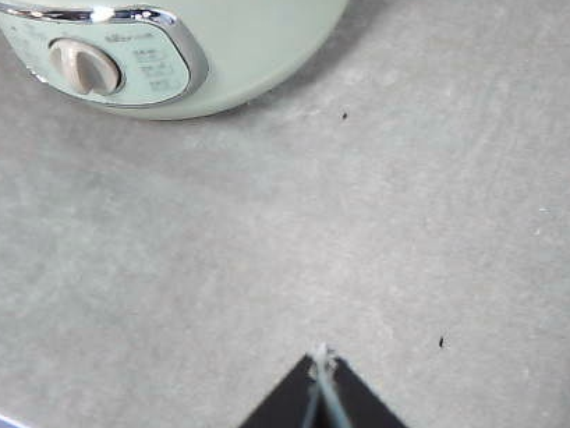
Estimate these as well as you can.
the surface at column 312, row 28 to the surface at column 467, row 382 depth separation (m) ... 0.071
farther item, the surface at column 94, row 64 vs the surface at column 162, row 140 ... surface at column 162, row 140
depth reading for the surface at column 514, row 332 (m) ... 0.335
